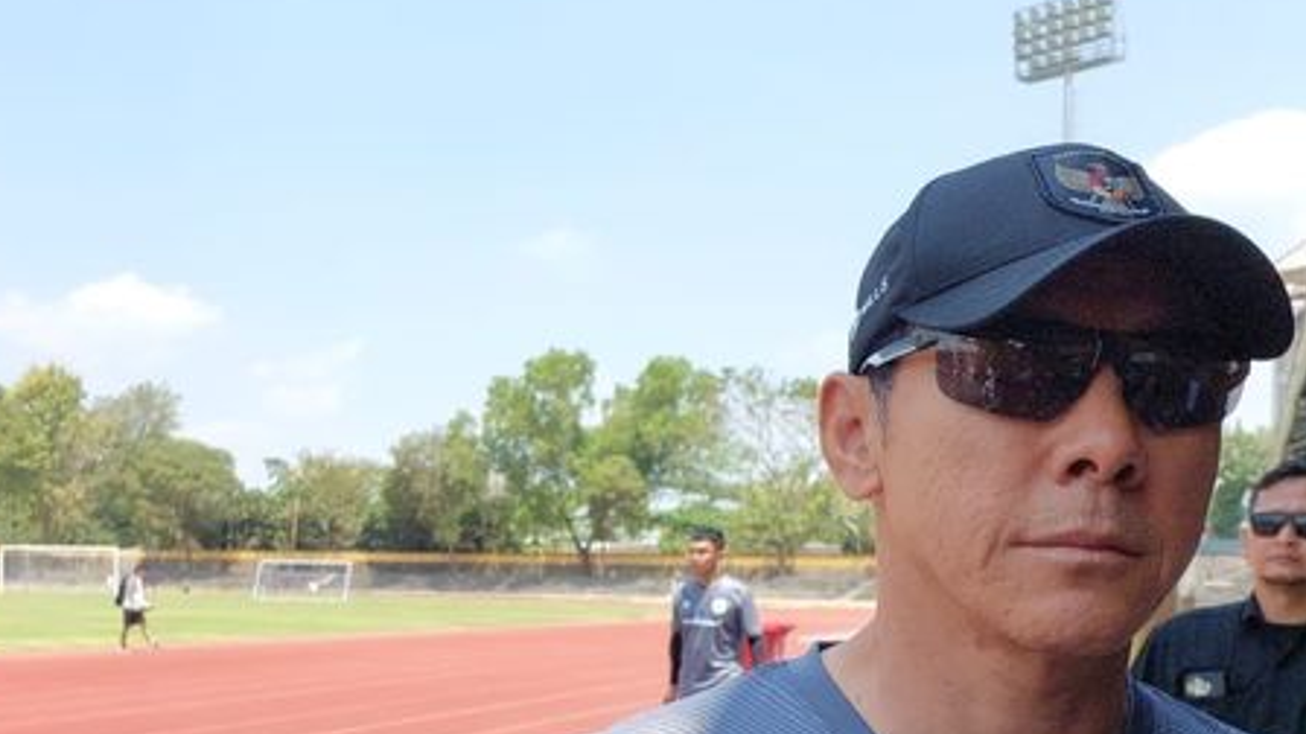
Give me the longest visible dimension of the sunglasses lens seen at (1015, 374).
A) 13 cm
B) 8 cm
B
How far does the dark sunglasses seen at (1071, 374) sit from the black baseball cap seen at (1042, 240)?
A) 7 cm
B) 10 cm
A
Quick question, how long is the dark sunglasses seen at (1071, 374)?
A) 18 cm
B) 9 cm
A
